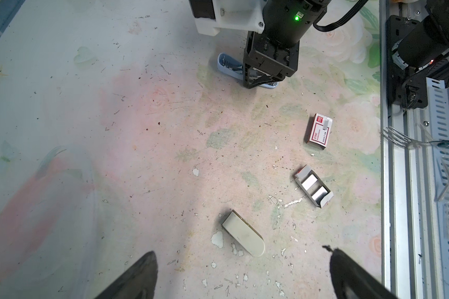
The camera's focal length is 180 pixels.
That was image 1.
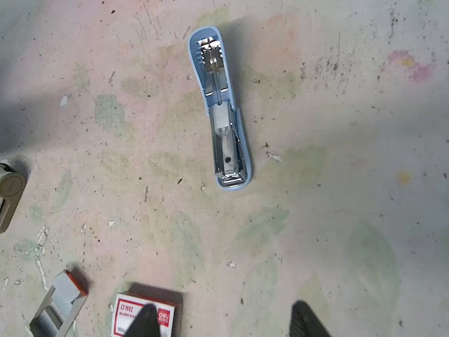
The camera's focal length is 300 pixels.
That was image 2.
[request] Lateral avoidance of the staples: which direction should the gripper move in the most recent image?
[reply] right
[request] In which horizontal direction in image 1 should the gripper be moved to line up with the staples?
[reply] right
